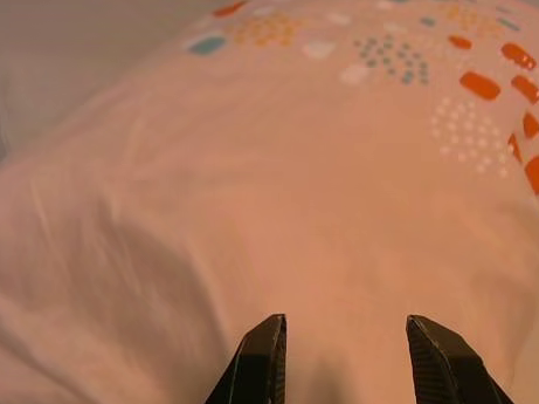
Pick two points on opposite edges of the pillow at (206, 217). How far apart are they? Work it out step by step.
Actual span ≈ 34.5 cm
Edges: (11, 158), (530, 316)
Apparent span = √((530 - 11)² + (316 - 158)²) = 543 px
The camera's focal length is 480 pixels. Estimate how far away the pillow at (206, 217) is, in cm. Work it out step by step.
Distance from the camera = focal length · actual span / apparent span = 480 · 34.5 / 543 = 30.5 cm
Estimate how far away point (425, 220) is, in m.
0.29
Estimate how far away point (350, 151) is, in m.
0.30
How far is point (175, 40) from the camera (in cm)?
35.1
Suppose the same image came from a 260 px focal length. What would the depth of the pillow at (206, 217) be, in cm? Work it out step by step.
Distance from the camera = focal length · actual span / apparent span = 260 · 34.5 / 543 = 16.5 cm
